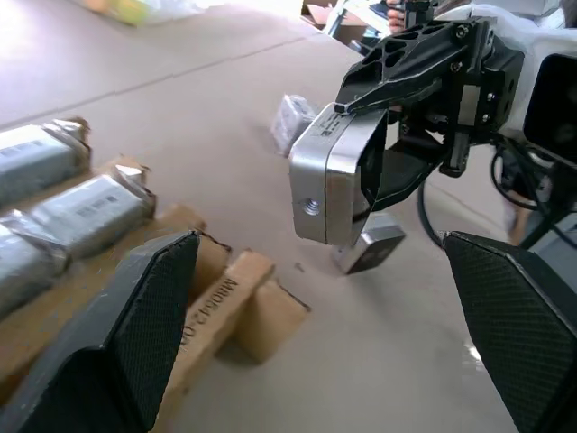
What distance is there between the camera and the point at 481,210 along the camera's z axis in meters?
0.399

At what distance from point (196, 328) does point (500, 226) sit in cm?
36.4

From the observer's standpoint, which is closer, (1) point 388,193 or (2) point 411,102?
(2) point 411,102

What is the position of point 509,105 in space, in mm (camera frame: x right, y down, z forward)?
(101, -51, 160)

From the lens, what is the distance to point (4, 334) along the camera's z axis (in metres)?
0.118

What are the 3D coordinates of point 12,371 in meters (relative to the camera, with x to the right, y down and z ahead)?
(-0.087, 0.048, 0.111)

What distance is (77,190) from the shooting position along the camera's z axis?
0.507 feet

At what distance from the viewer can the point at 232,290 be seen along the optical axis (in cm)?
16.1

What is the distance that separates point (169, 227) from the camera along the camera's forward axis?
17.4cm

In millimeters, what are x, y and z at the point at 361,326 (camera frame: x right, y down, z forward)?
(45, 67, 221)

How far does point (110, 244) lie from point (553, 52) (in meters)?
0.203

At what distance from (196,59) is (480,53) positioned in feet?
1.110

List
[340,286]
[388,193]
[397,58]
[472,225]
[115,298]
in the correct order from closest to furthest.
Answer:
[115,298] → [397,58] → [388,193] → [340,286] → [472,225]

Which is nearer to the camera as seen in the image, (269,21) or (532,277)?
(532,277)

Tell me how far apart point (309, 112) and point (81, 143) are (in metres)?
0.190

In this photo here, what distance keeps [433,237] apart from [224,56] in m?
0.323

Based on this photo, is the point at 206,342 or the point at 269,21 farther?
the point at 269,21

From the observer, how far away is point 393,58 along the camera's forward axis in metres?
0.129

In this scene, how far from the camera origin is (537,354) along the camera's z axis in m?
0.064

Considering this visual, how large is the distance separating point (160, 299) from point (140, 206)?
0.100 m

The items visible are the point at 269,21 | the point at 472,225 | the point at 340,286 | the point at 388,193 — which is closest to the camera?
the point at 388,193

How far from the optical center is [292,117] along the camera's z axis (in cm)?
31.2

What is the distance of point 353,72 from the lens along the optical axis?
0.128 m
